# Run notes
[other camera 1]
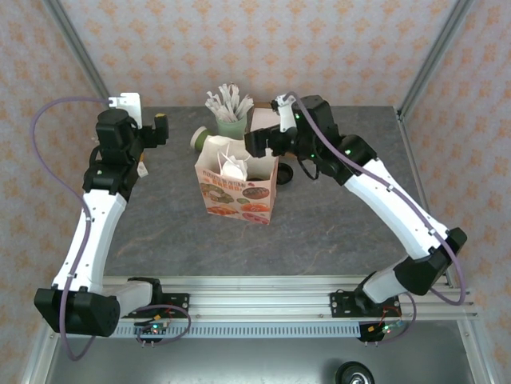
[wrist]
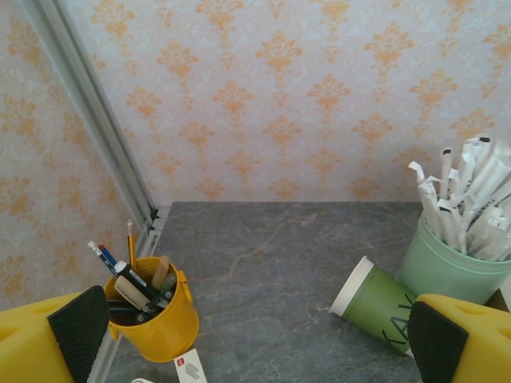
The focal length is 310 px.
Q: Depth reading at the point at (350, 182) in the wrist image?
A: 22.3 in
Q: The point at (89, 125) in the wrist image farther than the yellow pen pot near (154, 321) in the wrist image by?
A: 5.8 in
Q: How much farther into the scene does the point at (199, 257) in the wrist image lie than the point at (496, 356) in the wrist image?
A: 18.8 in
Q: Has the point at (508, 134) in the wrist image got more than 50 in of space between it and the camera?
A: no
